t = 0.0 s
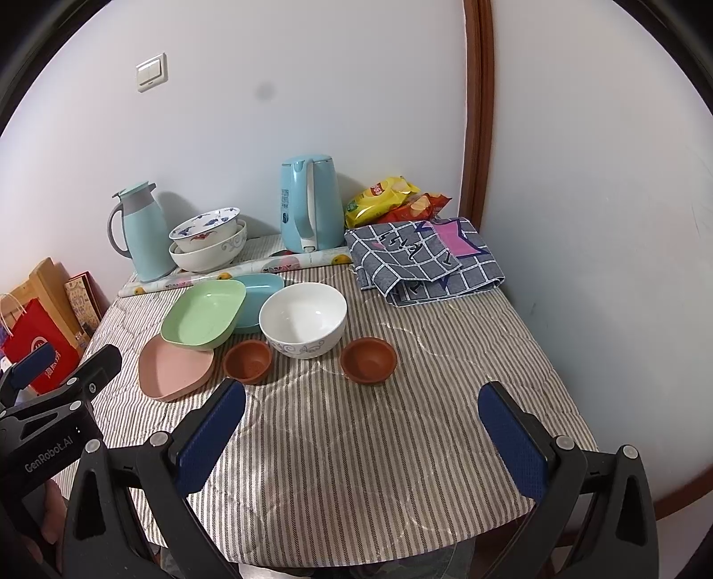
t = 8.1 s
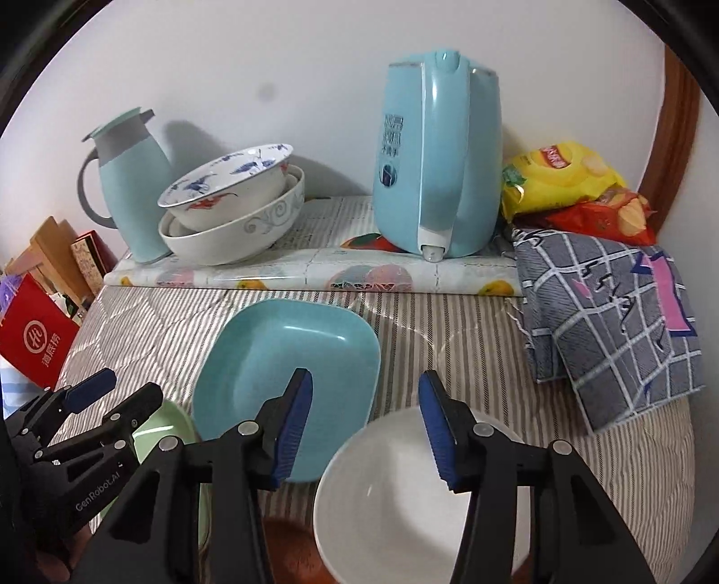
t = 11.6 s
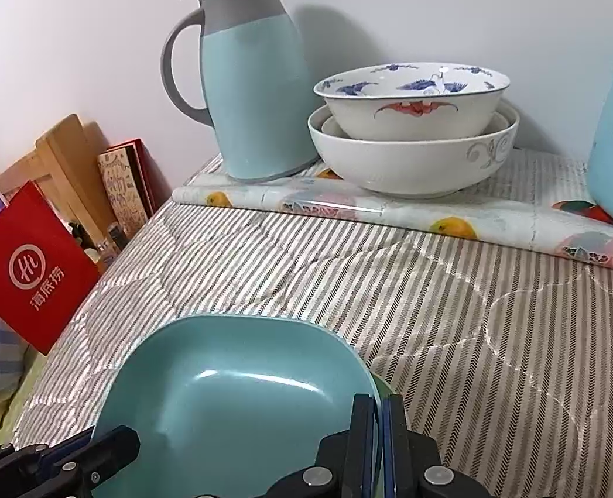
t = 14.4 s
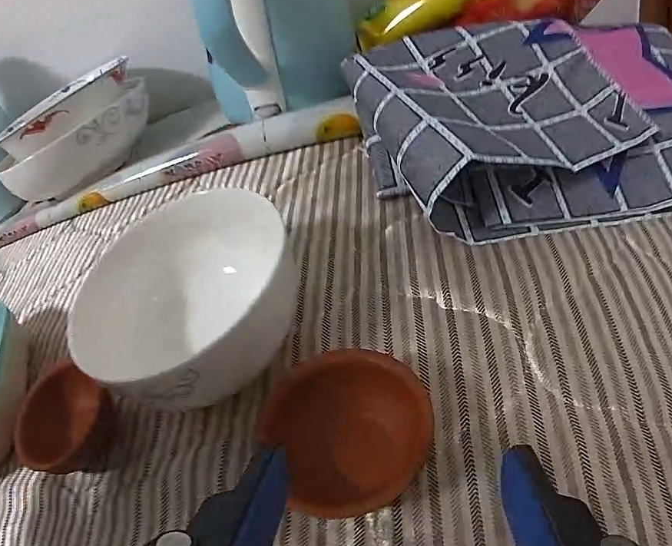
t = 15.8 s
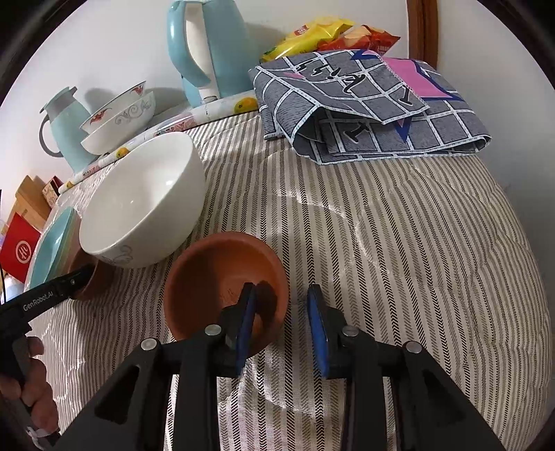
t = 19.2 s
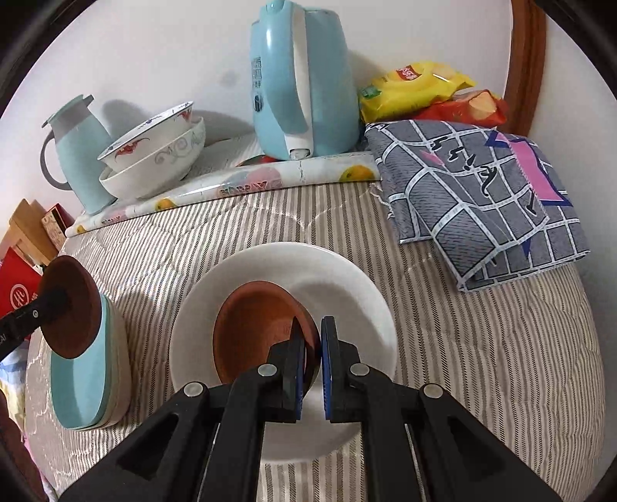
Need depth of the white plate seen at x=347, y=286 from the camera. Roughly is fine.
0.13 metres
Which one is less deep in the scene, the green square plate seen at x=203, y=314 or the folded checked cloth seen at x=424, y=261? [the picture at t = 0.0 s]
The green square plate
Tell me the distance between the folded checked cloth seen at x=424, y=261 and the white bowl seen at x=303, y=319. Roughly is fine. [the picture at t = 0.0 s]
0.24 metres
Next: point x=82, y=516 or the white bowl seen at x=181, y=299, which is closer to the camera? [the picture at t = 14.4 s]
Point x=82, y=516
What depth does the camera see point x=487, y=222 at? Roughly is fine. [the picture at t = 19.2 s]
0.14 metres
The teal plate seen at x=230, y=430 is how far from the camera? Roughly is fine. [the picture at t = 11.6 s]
0.15 metres
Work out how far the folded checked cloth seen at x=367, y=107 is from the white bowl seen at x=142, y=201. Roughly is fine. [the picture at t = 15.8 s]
0.25 metres
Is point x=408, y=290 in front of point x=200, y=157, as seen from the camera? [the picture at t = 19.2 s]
Yes
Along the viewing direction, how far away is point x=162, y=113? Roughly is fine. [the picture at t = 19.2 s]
0.31 metres
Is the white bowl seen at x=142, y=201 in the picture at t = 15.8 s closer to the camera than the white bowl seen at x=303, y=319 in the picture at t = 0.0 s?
Yes
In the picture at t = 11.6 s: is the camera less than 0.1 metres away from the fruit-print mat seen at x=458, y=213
No
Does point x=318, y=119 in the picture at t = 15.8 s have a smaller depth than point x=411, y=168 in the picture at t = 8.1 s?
Yes
